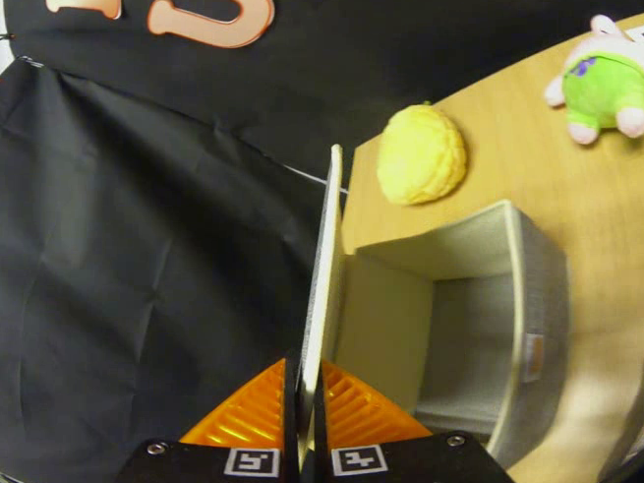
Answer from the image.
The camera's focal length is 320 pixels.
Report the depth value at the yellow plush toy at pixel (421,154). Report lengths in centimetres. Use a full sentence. Along the camera's viewing axis, the yellow plush toy at pixel (421,154) is 43.1 cm out.
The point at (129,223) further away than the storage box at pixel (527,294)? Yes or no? Yes.
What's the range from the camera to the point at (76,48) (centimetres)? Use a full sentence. In camera coordinates, the point at (76,48) has a depth of 61.8 cm.
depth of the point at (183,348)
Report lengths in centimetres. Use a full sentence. In camera coordinates, the point at (183,348) has a depth of 81.5 cm.
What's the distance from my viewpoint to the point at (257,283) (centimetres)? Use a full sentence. The point at (257,283) appears at a camera distance of 94.2 cm.
